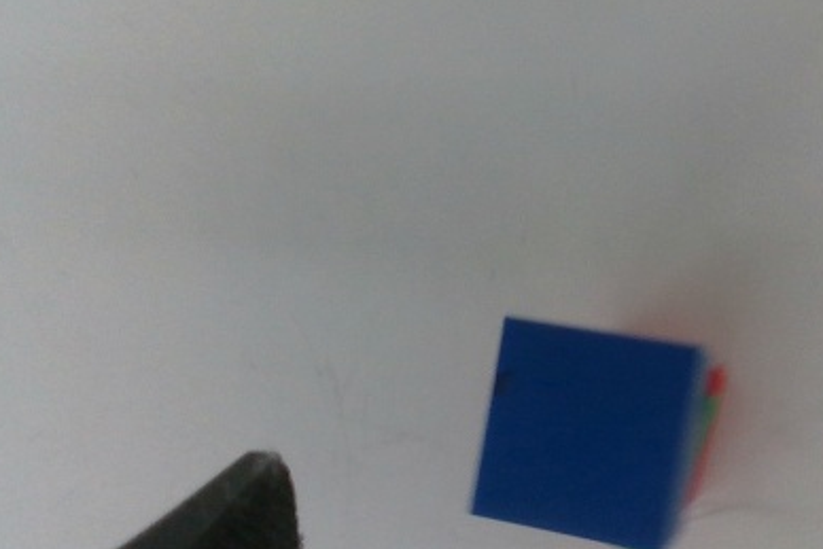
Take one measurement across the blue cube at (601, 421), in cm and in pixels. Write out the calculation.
Actual size ≈ 5.0 cm
Endpoints: (581, 536), (617, 334)
Size in the image = sqrt((617 - 581)^2 + (536 - 334)^2) = 205 px
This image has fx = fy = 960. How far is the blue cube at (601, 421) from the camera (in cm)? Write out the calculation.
Distance from the camera = focal length * actual size / size in the image = 960 * 5.0 / 205 = 23.4 cm
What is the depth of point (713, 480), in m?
0.37
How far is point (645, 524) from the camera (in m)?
0.23
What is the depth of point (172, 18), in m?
0.45
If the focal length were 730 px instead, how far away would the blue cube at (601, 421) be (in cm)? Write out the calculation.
Distance from the camera = focal length * actual size / size in the image = 730 * 5.0 / 205 = 17.8 cm
